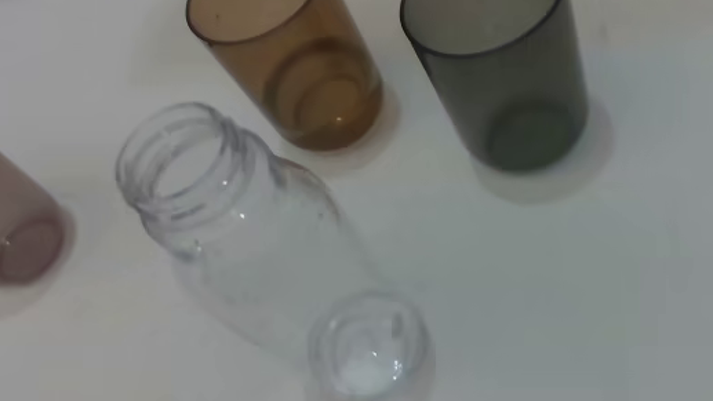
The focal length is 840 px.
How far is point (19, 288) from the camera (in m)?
0.462
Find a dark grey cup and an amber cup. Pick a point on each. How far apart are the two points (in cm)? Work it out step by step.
Dark grey cup: pixel (486, 15), depth: about 39.5 cm
Amber cup: pixel (268, 11), depth: about 43.2 cm
Offset across the image: about 11.0 cm
Depth offset = 43.2 - 39.5 = 3.7 cm
Straight-line distance = sqrt(offset across the image^2 + depth offset^2) = sqrt(11.0^2 + 3.7^2) = 11.6 cm
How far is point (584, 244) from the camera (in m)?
0.387
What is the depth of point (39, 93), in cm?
53.6
